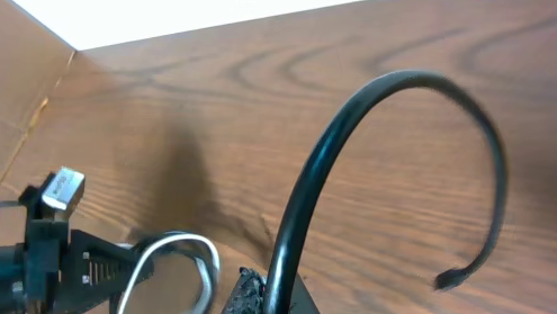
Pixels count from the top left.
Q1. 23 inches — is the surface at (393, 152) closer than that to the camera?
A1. yes

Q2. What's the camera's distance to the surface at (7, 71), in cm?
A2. about 72.0 centimetres

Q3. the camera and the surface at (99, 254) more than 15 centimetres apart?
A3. yes

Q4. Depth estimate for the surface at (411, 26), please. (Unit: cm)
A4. about 40.4 centimetres

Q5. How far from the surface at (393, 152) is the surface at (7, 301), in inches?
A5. about 13.5 inches

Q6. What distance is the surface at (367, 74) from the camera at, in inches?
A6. about 15.8 inches

